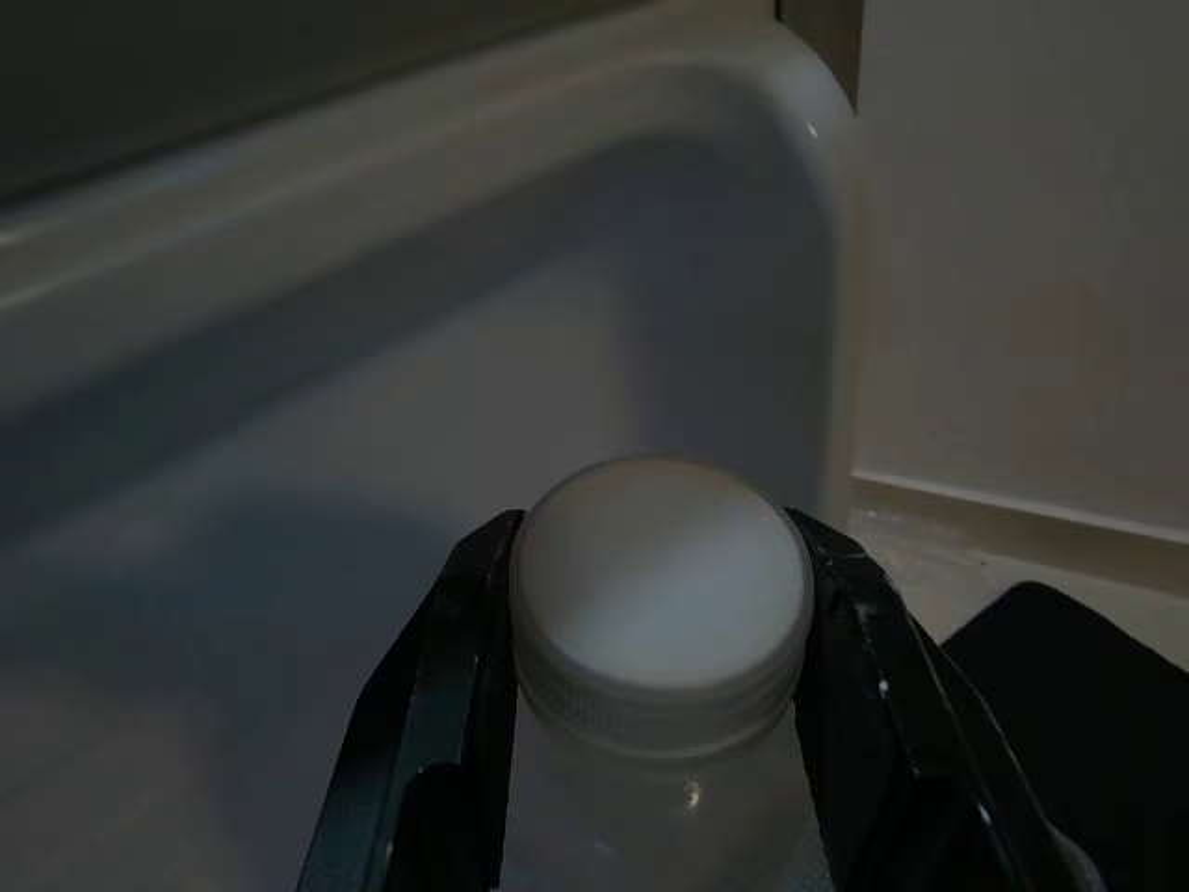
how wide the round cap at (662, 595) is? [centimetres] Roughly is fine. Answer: Close to 3 cm.
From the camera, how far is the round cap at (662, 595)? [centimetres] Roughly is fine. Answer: 8 cm from the camera.
